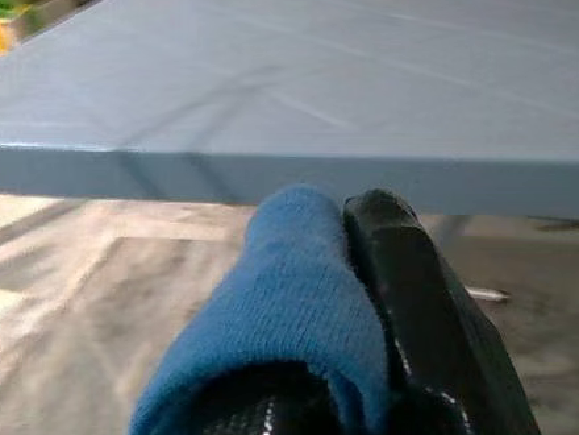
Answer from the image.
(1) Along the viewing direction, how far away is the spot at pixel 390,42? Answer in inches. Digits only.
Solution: 18.6
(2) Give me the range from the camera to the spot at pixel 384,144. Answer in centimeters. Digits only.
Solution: 32.0
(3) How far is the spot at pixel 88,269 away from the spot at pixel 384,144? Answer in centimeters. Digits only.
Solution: 117.3
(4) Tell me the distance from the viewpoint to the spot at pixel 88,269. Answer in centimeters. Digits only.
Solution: 133.8
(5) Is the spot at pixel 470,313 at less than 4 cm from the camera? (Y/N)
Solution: N
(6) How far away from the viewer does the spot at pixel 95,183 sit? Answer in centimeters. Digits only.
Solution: 36.4
